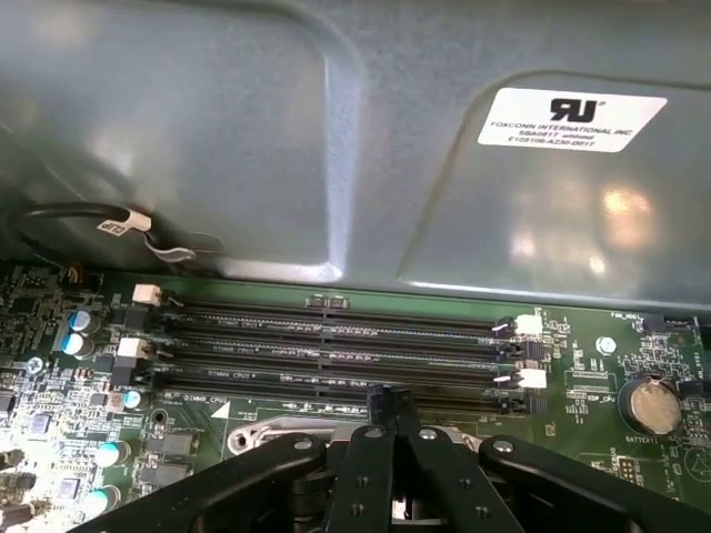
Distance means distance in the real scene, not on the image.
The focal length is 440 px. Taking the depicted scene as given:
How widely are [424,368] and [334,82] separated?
12.3 cm

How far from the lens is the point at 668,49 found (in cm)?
6.7

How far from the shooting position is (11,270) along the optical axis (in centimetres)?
18.0

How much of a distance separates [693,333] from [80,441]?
9.92 inches

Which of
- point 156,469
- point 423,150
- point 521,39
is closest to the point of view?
point 521,39

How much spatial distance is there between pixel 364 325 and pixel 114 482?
0.11 metres

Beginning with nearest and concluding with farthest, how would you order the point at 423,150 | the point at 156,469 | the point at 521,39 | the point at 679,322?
the point at 521,39 → the point at 423,150 → the point at 156,469 → the point at 679,322

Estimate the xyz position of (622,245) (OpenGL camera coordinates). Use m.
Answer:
(0.082, 0.008, -0.135)

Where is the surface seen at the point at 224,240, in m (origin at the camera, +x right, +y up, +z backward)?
(-0.048, 0.011, -0.159)

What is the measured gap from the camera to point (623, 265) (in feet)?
0.49

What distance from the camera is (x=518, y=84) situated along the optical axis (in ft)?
0.25

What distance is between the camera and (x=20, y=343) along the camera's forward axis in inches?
6.73

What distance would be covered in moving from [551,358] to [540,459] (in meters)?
0.09

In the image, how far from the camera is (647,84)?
7.4 cm

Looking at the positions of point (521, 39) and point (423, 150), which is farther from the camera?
point (423, 150)

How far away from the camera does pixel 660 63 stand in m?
0.07

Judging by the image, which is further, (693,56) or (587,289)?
(587,289)

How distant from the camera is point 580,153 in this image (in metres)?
0.09

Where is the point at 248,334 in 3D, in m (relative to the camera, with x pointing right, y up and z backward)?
(-0.043, -0.025, -0.176)

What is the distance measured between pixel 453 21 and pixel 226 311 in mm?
143

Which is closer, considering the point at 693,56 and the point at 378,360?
the point at 693,56

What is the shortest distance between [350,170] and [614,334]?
14.6 cm

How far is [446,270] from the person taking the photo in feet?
0.54
